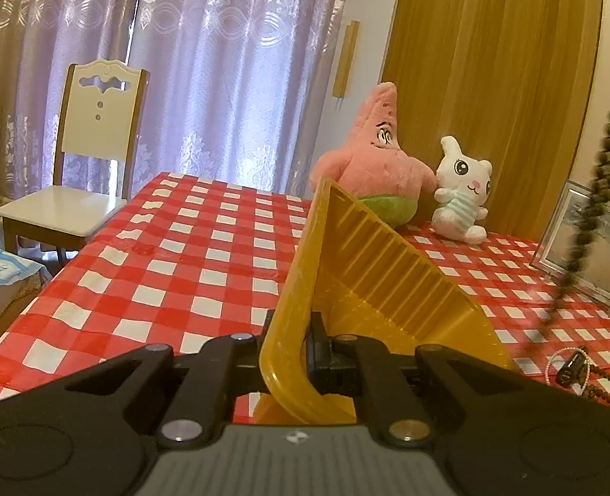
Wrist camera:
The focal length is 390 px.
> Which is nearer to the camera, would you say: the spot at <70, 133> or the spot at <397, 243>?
the spot at <397, 243>
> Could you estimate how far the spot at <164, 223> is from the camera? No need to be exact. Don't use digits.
four hundred seventy-seven millimetres
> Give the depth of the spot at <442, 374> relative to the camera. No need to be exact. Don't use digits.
seventy-eight millimetres
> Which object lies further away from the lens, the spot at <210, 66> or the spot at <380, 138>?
the spot at <210, 66>
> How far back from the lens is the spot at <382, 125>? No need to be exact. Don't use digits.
six hundred seventeen millimetres
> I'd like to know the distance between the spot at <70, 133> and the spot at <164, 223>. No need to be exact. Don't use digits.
one thousand two hundred seventeen millimetres
